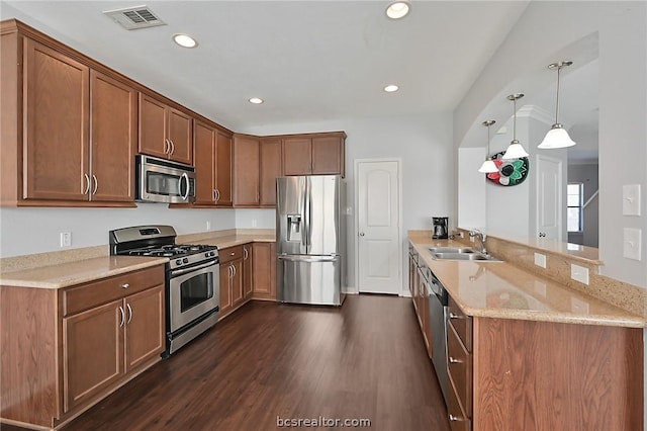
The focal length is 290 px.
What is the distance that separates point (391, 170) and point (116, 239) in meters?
3.56

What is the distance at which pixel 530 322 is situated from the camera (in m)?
1.26

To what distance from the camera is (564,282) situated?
64.9 inches

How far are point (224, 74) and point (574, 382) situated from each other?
11.3ft

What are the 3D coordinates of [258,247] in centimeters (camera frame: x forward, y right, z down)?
(427, -95, 47)

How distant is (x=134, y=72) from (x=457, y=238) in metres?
4.20

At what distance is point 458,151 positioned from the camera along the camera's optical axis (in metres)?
3.81

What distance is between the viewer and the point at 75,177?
2.12 metres

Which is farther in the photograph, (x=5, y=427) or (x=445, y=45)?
(x=445, y=45)

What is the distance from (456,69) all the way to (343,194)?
2.04 meters

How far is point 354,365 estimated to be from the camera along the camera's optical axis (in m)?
2.47

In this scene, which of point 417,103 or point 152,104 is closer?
point 152,104

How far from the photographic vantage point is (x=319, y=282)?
13.1ft

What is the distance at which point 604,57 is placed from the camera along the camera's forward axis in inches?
50.3

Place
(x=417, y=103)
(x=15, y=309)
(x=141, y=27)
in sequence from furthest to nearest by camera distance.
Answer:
(x=417, y=103) > (x=141, y=27) > (x=15, y=309)

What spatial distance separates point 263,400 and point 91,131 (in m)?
2.37

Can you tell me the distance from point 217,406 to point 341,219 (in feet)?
8.50

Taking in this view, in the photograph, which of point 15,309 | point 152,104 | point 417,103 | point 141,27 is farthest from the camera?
point 417,103

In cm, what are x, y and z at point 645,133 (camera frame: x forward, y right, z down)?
(108, 119, -31)

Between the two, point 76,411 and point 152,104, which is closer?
point 76,411

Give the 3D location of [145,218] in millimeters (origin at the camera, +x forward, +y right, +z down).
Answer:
(3139, -1918, 27)

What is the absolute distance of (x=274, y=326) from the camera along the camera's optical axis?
3.32 metres

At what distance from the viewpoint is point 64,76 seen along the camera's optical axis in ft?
6.68
